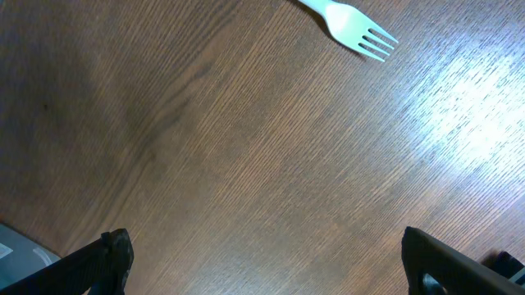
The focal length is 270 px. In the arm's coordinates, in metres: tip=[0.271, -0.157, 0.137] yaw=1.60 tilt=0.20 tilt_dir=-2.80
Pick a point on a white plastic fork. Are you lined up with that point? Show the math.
White plastic fork: at (350, 25)
Where the gripper would land: (271, 146)
Offset right in the picture ≈ 0.060 m
Offset up in the picture ≈ 0.099 m
Picture right, in the arm's axes = (cos(yaw), sin(yaw)) = (cos(1.60), sin(1.60)) = (-0.029, 1.000)
Picture up, in the arm's axes = (-sin(yaw), cos(yaw)) = (-1.000, -0.029)
Move = offset right × picture right + offset up × picture up = 0.060 × (-0.029, 1.000) + 0.099 × (-1.000, -0.029) = (-0.101, 0.057) m
Target = tip + move = (0.271, -0.157) + (-0.101, 0.057) = (0.170, -0.100) m
Length of the move = √((-0.101)² + 0.057²) = 0.116 m
Lined up (within 0.02 m)? 0.116 ≥ 0.02, so no
